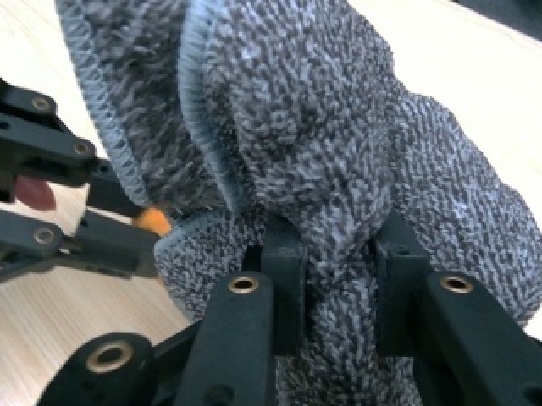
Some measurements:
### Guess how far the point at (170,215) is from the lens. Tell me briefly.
9.6 centimetres from the camera.

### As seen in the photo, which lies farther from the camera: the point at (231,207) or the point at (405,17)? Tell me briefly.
It would be the point at (405,17).

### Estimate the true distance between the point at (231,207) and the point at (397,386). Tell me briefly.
5.6 centimetres or so.

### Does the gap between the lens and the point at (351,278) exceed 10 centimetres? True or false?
False.

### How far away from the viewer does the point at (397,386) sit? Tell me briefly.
Maybe 8.1 centimetres.

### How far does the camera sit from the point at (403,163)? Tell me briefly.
It's 9.4 centimetres away.

